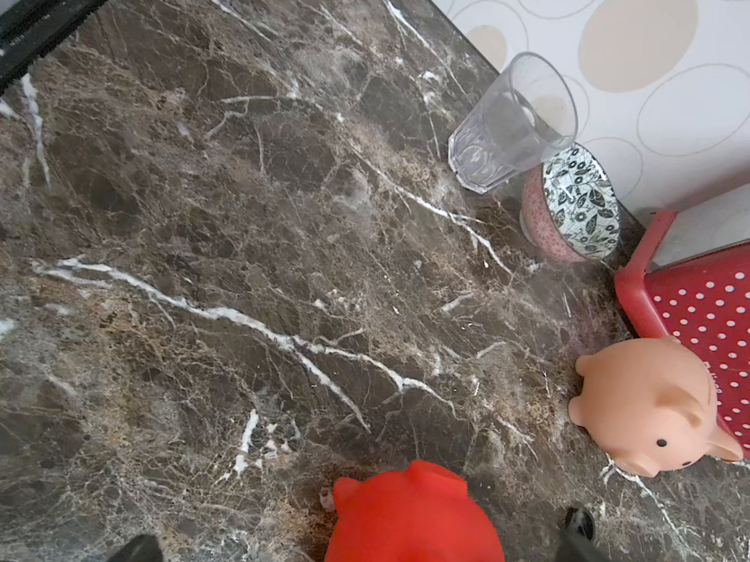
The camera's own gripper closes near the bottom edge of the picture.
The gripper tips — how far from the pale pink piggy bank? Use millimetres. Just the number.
346
